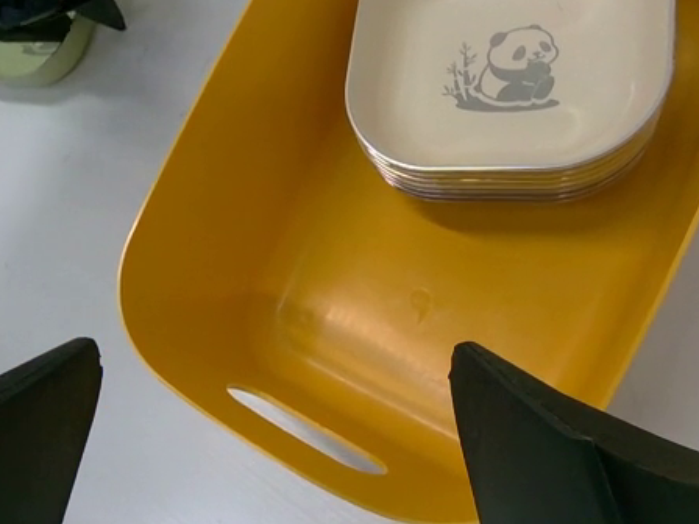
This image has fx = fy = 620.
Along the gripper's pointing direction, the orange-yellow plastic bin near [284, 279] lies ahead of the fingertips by 155 mm.
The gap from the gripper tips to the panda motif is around 228 mm.
